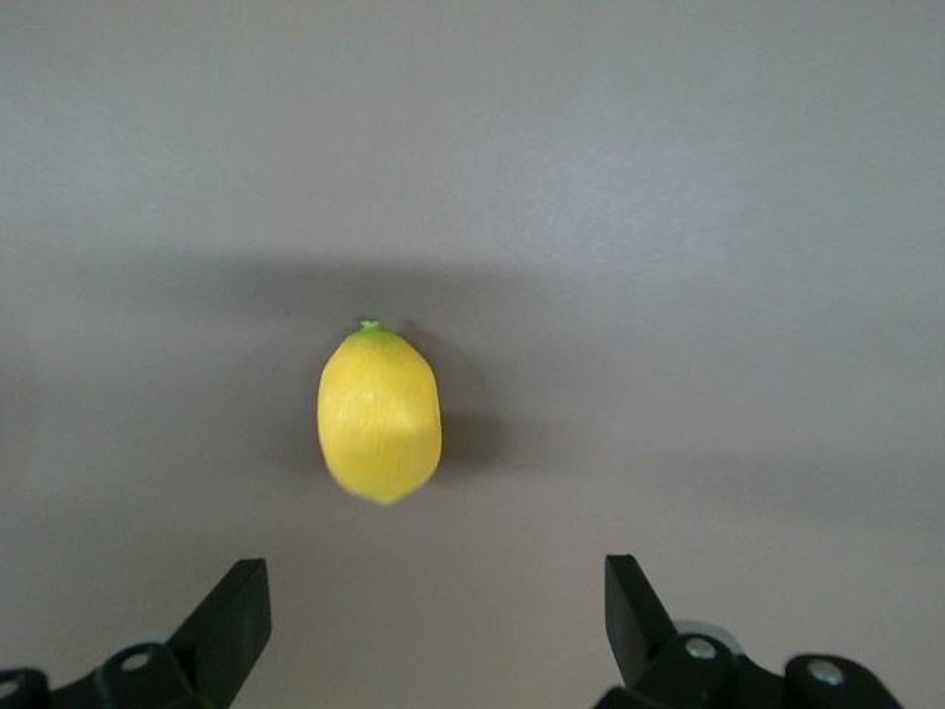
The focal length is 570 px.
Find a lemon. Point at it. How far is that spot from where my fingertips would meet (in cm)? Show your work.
Where the fingertips would meet: pixel (438, 564), depth ≈ 16.4 cm
Lemon: pixel (378, 402), depth ≈ 26.9 cm
Ahead = object depth - fingertip depth = 26.9 - 16.4 = 10.5 cm
Right of the fingertips ≈ -3.5 cm
Down from the fingertips ≈ -3.8 cm
Distance = sqrt(ahead^2 + right^2 + down^2) = sqrt(10.5^2 + (-3.5)^2 + (-3.8)^2) = 11.7 cm
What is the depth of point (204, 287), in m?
0.311
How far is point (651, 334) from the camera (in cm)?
29.9
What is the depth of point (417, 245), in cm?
29.9
